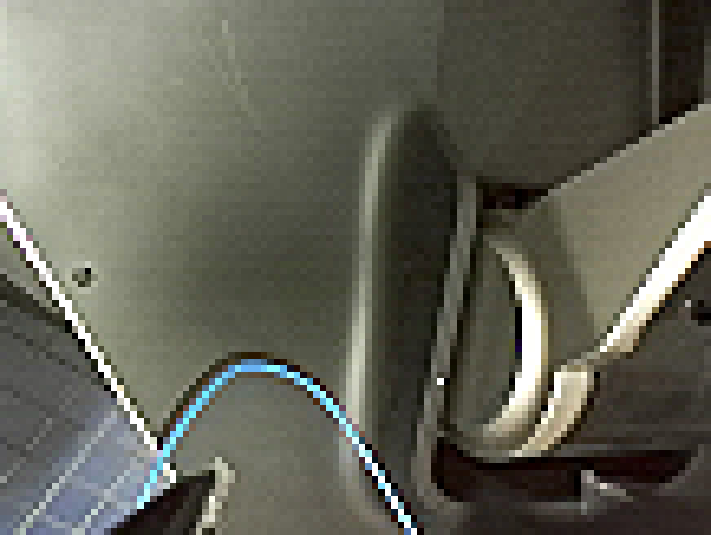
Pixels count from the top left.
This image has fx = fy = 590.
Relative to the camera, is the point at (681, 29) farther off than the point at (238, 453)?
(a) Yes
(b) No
a
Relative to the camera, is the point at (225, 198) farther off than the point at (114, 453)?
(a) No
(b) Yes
a
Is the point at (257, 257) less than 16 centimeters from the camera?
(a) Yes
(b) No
b
